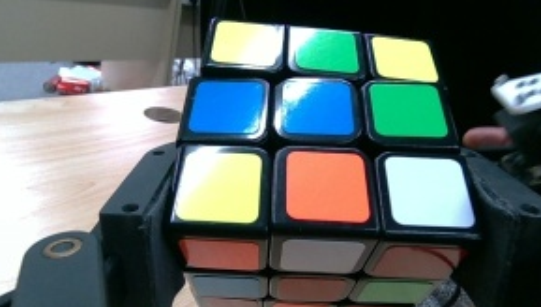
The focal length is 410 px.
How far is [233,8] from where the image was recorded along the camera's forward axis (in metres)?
1.489

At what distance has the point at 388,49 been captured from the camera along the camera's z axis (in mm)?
109

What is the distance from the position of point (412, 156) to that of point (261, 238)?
0.121ft

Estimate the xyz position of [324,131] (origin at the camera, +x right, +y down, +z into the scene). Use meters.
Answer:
(0.012, -0.005, 0.091)

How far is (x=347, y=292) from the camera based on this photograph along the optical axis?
9.7 cm

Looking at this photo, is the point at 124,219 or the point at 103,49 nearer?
the point at 124,219

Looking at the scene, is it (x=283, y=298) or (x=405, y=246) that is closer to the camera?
(x=405, y=246)

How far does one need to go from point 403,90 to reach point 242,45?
4.3 centimetres

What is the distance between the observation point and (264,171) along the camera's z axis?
0.085 meters

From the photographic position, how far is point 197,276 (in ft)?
0.306

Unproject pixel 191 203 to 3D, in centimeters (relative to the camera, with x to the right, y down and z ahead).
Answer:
(-1.6, 1.0, 8.1)

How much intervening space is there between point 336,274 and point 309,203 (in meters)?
0.021

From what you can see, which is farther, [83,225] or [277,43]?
[83,225]

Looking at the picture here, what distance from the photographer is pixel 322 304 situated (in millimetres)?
104

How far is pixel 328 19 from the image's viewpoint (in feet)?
4.424

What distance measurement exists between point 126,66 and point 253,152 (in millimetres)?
2150

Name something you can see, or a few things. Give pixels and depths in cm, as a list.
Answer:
- cube (317, 173): 8.4 cm

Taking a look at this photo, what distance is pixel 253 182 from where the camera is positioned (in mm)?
84
